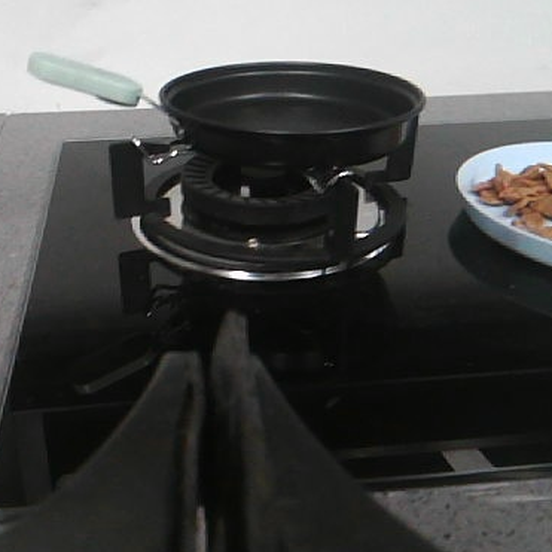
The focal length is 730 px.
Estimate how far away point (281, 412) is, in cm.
9.8
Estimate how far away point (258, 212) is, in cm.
43.1
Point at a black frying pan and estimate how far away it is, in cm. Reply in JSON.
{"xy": [281, 115], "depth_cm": 50.9}
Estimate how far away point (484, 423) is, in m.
0.315
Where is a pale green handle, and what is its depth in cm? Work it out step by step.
Pixel: (73, 75)
Opposite edges: (29, 61), (140, 95)
Apparent span = √((140 − 29)² + (95 − 61)²) = 116 px
Actual span ≈ 6.3 cm
Depth = focal length × actual span ÷ apparent span = 730 × 6.3 ÷ 116 = 39.6 cm
